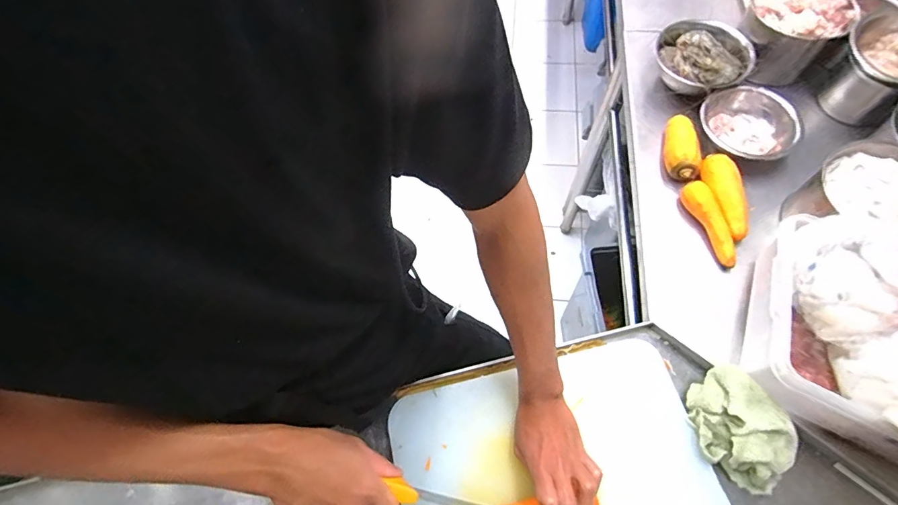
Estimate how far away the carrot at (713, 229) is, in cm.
69.9
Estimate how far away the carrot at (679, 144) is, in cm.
76.6
